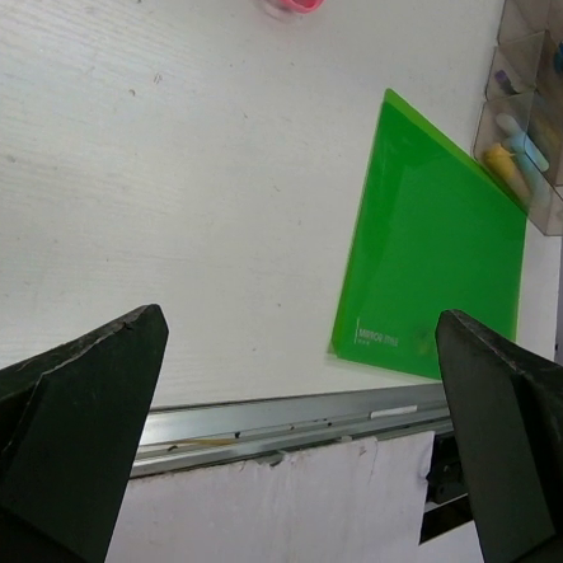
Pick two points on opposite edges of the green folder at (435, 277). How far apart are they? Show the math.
Real size: about 24.6 cm
Edges: (415, 374), (462, 152)
Size in the image = sqrt((462 - 415)^2 + (374 - 152)^2) = 227 px
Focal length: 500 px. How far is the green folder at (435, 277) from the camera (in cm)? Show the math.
Distance from the camera = focal length * real size / size in the image = 500 * 24.6 / 227 = 54.2 cm
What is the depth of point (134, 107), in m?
0.297
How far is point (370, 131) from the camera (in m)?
0.443
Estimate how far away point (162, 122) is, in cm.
30.9
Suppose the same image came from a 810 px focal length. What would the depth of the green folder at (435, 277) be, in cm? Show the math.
Distance from the camera = focal length * real size / size in the image = 810 * 24.6 / 227 = 87.8 cm
